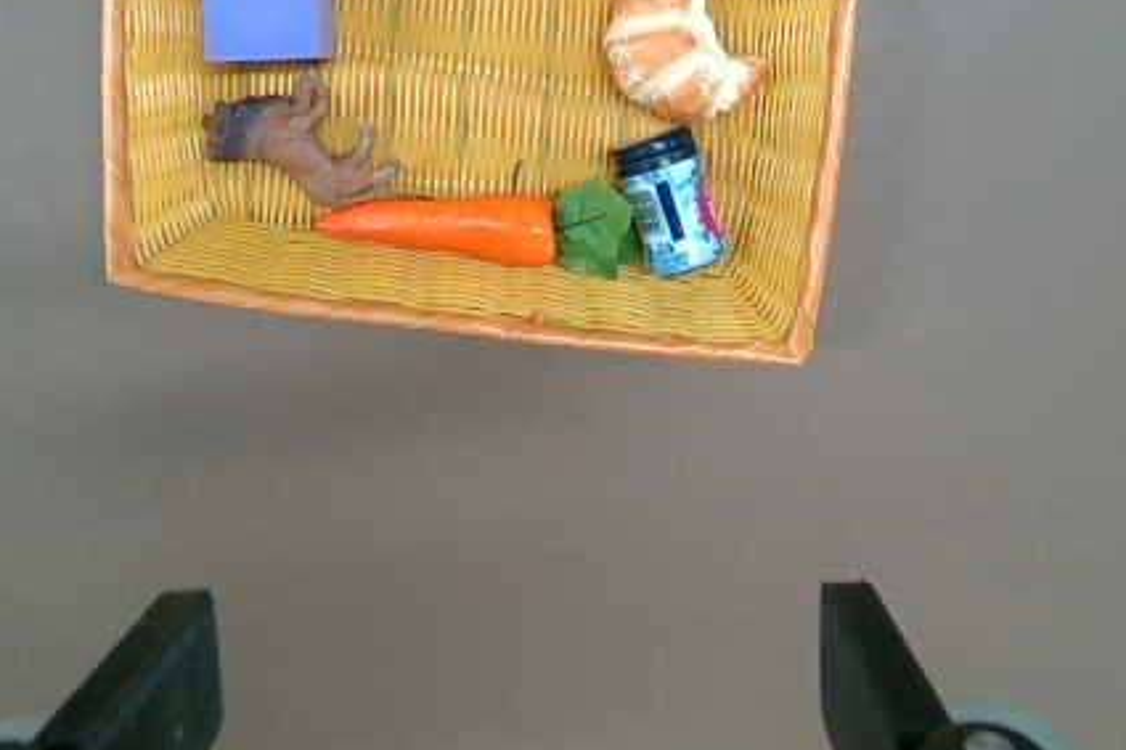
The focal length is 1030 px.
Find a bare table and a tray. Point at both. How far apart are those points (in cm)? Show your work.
Bare table: pixel (1114, 115), depth ≈ 61.3 cm
Tray: pixel (830, 94), depth ≈ 55.9 cm
Offset across the image ≈ 18.4 cm
Depth offset = 61.3 - 55.9 = 5.4 cm
Straight-line distance = √(offset across the image² + depth offset²) = √(18.4² + 5.4²) = 19.2 cm
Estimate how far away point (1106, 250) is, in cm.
62.4
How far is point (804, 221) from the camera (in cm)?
57.6
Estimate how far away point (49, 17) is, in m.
0.60
